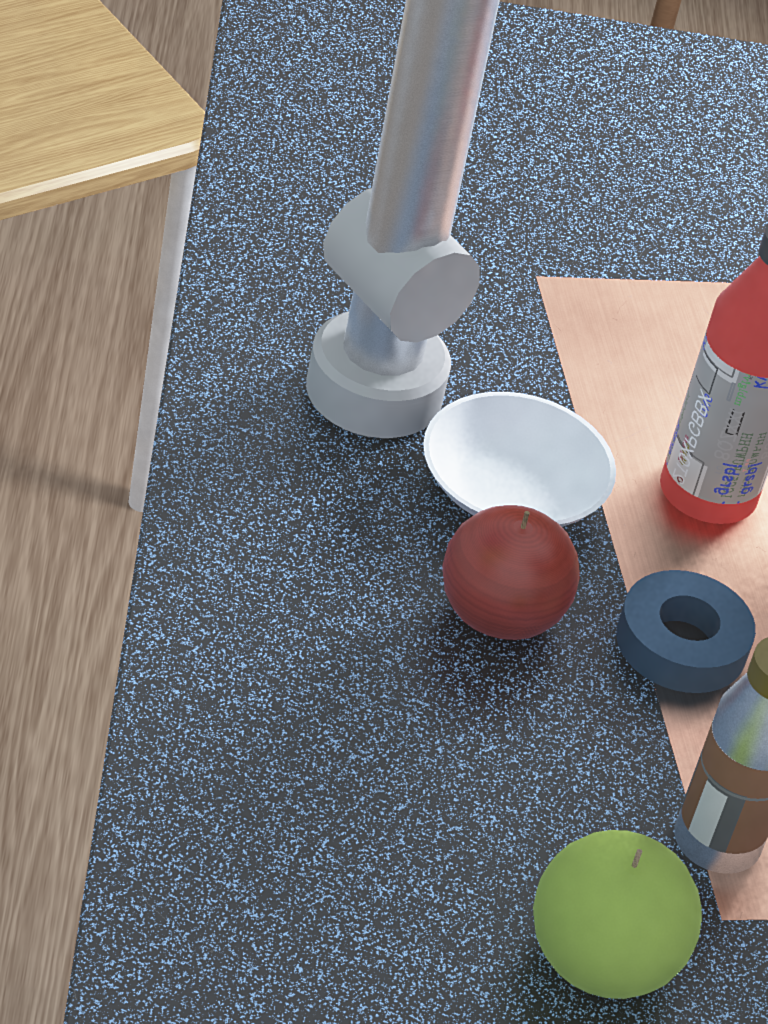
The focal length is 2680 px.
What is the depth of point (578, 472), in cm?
145.3
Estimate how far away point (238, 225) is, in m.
1.577
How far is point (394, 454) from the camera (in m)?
1.454
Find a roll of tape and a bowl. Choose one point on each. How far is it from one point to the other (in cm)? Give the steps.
Roll of tape: pixel (679, 653), depth: about 135.1 cm
Bowl: pixel (519, 456), depth: about 146.3 cm
Difference in the image plane: about 12.6 cm
Depth difference = 146.3 - 135.1 = 11.2 cm
Distance = sqrt(difference in the image plane^2 + depth difference^2) = sqrt(12.6^2 + 11.2^2) = 16.9 cm
